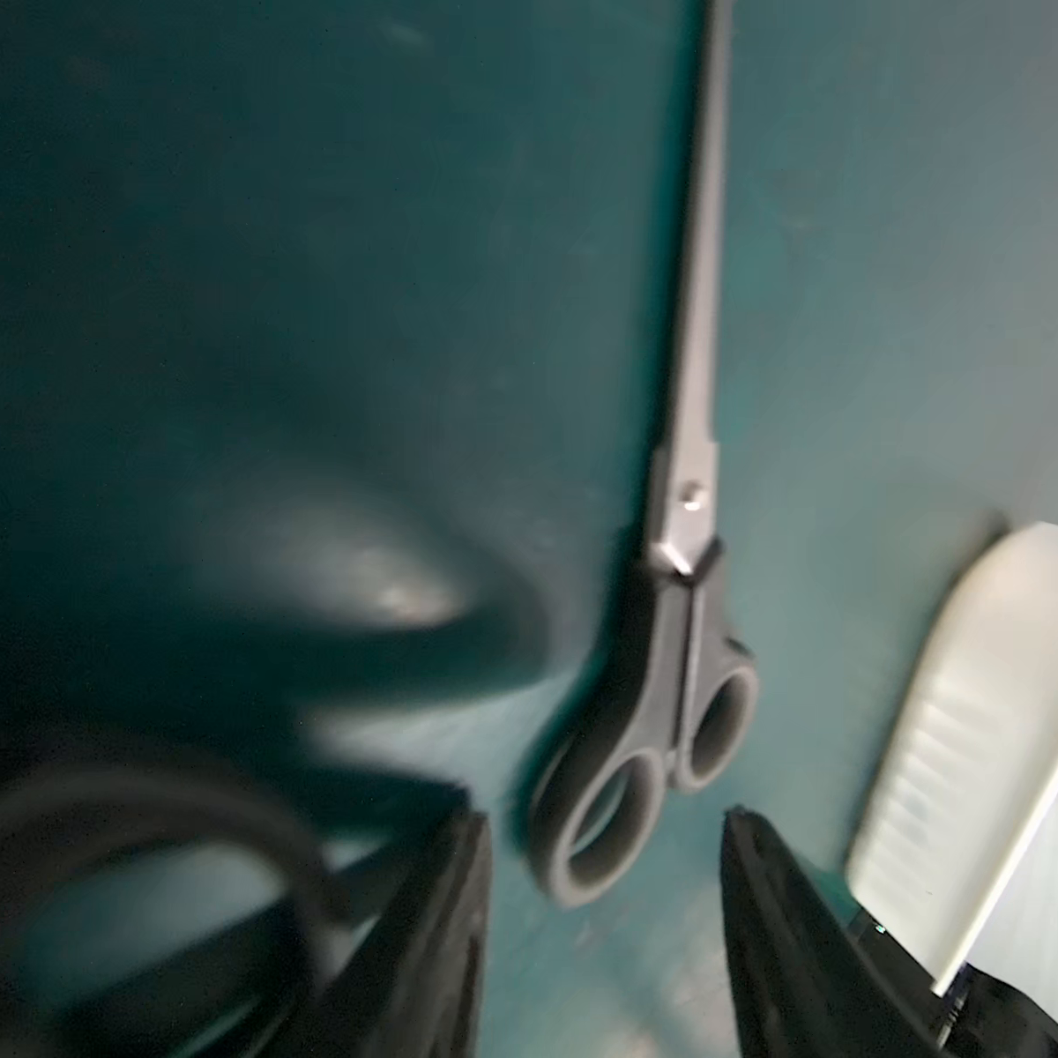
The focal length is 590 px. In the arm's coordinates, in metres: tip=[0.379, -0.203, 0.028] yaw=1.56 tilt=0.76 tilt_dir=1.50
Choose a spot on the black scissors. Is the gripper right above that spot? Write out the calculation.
Black scissors: pixel (667, 714)
Going straight down, the gripper lands at: (570, 803)
Error right in the picture ≈ 0.024 m
Error up in the picture ≈ 0.004 m
Picture right, in the arm's axes = (cos(yaw), sin(yaw)) = (cos(1.56), sin(1.56)) = (0.011, 1.000)
Picture up, in the arm's axes = (-sin(yaw), cos(yaw)) = (-1.000, 0.011)
Move = error right × picture right + error up × picture up = 0.024 × (0.011, 1.000) + 0.004 × (-1.000, 0.011) = (-0.004, 0.024) m
Target = tip + move = (0.379, -0.203) + (-0.004, 0.024) = (0.375, -0.179) m
Length of the move = √((-0.004)² + 0.024²) = 0.024 m
Lined up (within 0.02 m)? 0.024 ≥ 0.02, so no
